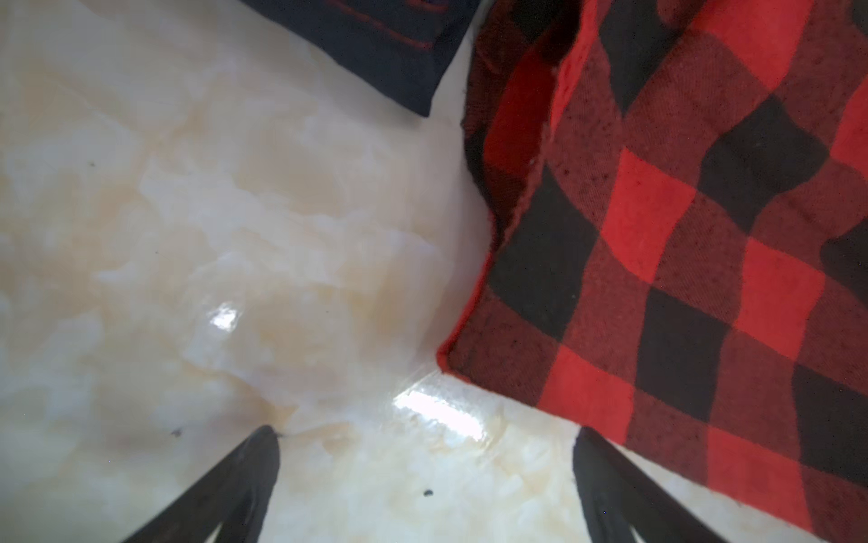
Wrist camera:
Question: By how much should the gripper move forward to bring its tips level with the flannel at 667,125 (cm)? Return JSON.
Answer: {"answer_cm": 6.7}

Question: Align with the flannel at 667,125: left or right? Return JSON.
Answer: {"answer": "right"}

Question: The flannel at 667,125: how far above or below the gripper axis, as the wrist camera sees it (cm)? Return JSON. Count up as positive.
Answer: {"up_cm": 8.2}

